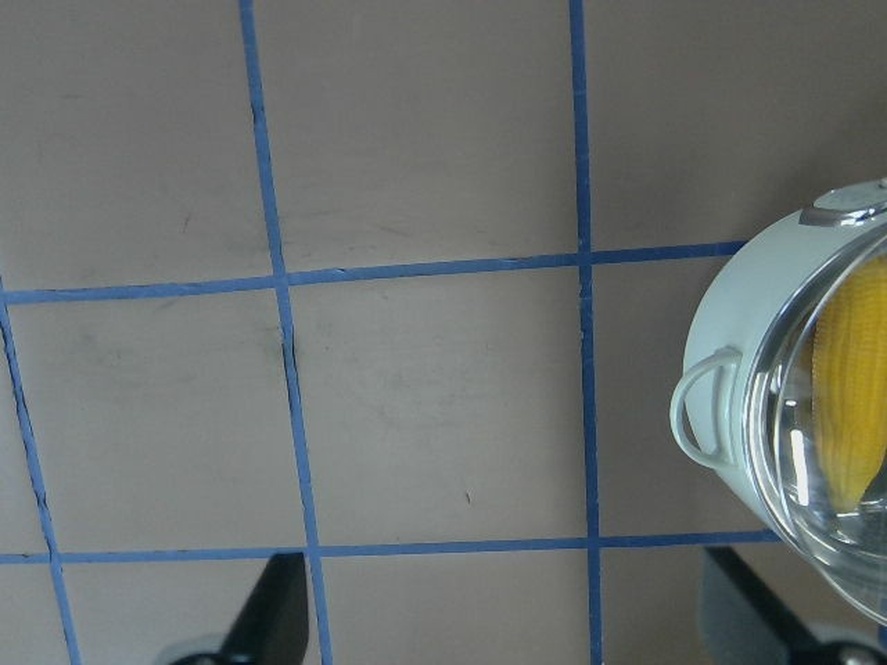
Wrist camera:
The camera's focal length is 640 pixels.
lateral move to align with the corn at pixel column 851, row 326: Right 0.242 m
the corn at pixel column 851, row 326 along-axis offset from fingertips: 0.246 m
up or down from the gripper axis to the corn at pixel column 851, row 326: Up
